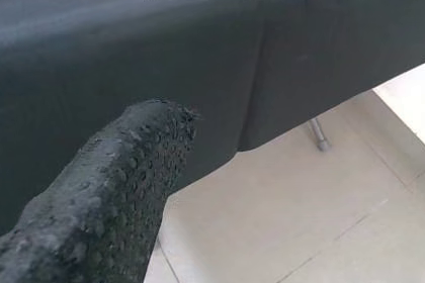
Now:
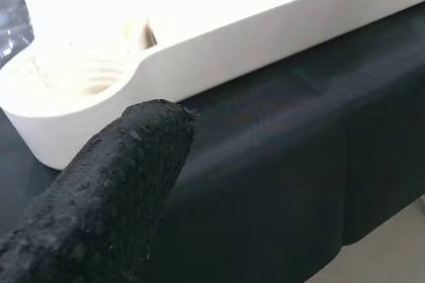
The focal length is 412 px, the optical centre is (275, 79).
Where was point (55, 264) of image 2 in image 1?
on the gripper
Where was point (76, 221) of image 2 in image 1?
on the gripper
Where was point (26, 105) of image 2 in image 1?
out of view
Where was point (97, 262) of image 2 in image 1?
on the gripper
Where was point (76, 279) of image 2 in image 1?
on the gripper
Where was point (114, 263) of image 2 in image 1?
on the gripper
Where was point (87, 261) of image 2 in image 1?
on the gripper
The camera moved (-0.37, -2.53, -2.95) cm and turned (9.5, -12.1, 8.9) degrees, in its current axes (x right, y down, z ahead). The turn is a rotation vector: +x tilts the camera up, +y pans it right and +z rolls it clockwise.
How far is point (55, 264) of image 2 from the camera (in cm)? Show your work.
In image 1: it moves with the camera, so can't triangulate
Depth by eye ~ 5.3 cm
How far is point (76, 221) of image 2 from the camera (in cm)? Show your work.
In image 1: it moves with the camera, so can't triangulate
Depth by eye ~ 5.7 cm
